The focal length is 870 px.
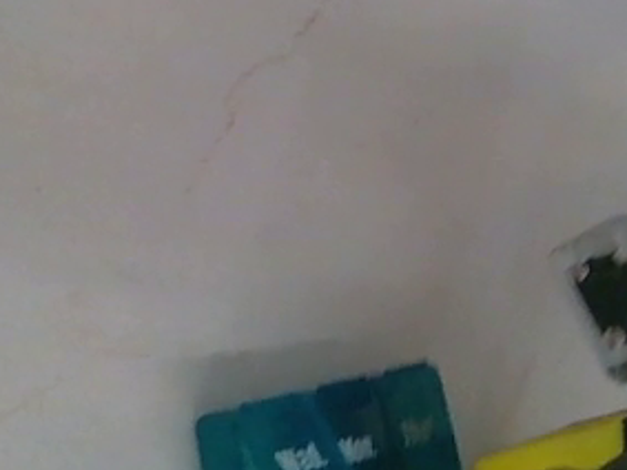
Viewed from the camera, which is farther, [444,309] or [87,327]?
[444,309]

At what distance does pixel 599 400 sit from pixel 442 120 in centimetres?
14.1

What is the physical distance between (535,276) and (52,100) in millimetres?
224

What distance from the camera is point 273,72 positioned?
12.00 inches

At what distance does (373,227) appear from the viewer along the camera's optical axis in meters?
0.32

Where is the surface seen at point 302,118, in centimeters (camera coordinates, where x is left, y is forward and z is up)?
(0.4, 30.9, 4.2)

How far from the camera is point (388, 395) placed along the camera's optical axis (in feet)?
0.89

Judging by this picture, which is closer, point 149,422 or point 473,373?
point 149,422

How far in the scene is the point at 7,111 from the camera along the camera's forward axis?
0.23 m

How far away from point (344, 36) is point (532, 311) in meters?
0.14

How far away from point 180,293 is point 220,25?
95 millimetres

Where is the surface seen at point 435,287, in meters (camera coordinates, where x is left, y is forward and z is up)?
(-0.046, 0.336, -0.019)

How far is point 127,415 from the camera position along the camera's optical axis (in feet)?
0.79

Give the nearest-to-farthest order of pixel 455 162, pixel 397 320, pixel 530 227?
pixel 397 320 < pixel 455 162 < pixel 530 227

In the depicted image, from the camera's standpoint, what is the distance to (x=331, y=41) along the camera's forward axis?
1.076 feet

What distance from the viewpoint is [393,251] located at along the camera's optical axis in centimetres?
32.4

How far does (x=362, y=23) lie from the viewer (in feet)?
1.12

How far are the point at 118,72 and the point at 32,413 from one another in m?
0.10

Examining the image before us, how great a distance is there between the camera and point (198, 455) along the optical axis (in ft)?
0.82

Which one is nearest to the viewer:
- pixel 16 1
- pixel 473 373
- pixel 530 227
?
pixel 16 1

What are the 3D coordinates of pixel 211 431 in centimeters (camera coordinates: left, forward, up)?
(2.9, 24.6, -5.5)

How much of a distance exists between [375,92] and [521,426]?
0.470 feet

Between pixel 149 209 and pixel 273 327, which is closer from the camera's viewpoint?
pixel 149 209
